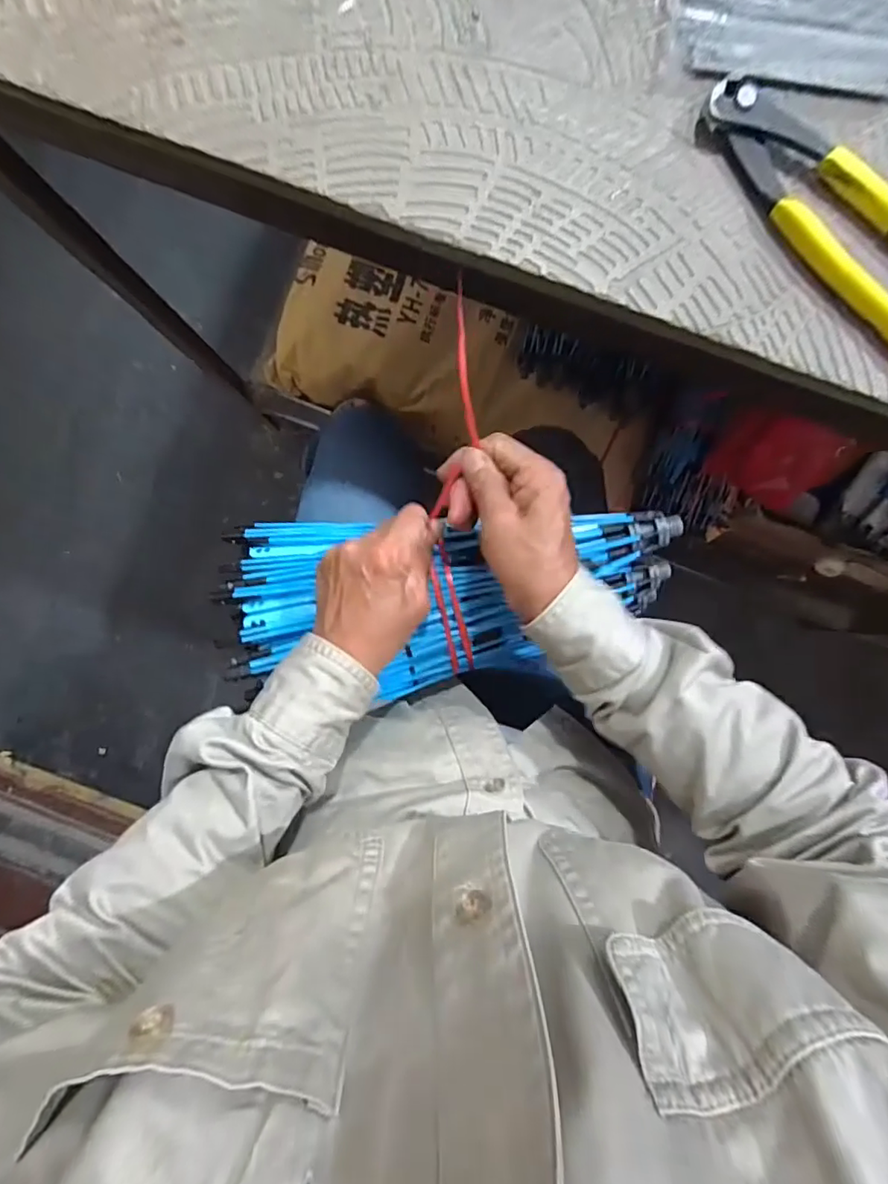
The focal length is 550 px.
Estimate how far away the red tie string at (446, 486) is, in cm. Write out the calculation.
Edge pixels: (459, 273), (451, 664)
Actual span ≈ 25.1 cm
Span in the image = sqrt((459 - 451)^2 + (664 - 273)^2) = 391 px
Distance = focal length * actual span / span in the image = 550 * 25.1 / 391 = 35.3 cm
